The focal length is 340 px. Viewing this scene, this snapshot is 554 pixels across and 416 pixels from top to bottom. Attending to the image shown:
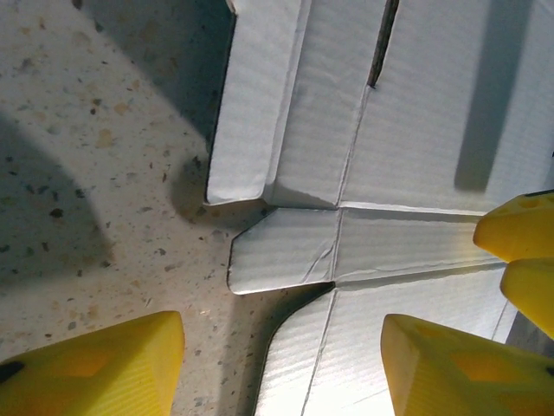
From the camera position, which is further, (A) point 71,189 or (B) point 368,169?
(B) point 368,169

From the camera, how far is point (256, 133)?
0.330 ft

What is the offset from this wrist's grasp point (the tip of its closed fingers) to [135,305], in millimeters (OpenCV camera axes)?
(-41, -7, 1)

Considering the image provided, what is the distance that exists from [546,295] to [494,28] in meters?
0.119

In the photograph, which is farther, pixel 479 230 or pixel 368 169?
pixel 479 230

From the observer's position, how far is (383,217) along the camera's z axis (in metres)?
0.146

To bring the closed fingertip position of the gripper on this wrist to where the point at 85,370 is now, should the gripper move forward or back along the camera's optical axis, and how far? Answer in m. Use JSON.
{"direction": "back", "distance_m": 0.023}

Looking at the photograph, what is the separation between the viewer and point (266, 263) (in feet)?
0.383

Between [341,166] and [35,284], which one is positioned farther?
[341,166]

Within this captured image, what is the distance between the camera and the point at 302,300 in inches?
5.24

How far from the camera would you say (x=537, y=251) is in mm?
163

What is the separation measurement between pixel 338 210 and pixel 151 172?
2.79 inches

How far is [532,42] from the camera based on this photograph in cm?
17.6

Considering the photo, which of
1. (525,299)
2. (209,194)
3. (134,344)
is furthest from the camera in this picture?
(525,299)

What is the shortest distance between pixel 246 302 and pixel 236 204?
36 millimetres

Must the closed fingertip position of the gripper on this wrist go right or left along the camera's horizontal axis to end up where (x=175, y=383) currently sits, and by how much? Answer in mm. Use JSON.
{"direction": "left", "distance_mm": 28}

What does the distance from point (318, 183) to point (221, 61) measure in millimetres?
52

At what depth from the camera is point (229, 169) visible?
0.097 metres

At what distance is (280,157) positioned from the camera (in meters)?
0.108

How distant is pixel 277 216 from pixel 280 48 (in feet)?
0.170

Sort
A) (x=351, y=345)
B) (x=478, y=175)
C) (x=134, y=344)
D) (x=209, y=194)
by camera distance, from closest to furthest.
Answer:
(x=134, y=344)
(x=209, y=194)
(x=351, y=345)
(x=478, y=175)

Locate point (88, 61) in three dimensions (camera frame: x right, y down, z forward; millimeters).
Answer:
(-41, -32, 73)

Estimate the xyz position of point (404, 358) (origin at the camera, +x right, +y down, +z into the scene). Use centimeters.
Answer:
(2.9, 3.5, 7.7)

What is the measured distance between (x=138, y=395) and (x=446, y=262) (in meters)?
0.174

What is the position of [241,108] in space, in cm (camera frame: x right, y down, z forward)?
(-1.0, -2.8, 9.6)

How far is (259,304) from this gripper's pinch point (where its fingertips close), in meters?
0.029

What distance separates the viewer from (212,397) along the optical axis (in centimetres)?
12.0
